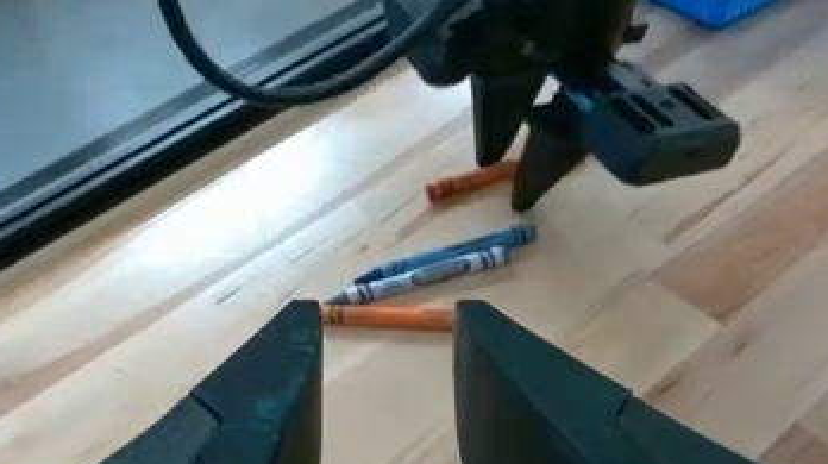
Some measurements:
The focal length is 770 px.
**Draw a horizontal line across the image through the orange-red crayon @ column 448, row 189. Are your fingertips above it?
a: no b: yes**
a

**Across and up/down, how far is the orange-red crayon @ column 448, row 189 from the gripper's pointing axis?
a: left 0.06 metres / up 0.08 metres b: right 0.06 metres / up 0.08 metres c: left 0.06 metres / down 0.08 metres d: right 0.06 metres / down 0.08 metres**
d

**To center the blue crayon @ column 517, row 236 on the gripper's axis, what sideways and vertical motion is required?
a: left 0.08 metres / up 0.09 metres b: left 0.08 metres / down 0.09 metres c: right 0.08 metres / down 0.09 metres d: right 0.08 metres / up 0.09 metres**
c

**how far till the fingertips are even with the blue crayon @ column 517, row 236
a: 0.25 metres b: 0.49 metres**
a

